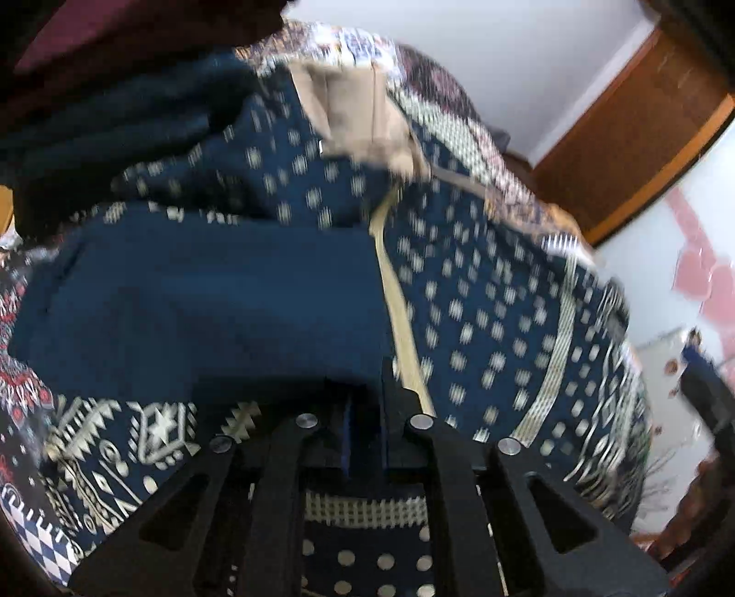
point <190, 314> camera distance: 96 mm.
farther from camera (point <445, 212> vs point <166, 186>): Point <445, 212>.
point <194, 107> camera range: 119 mm.
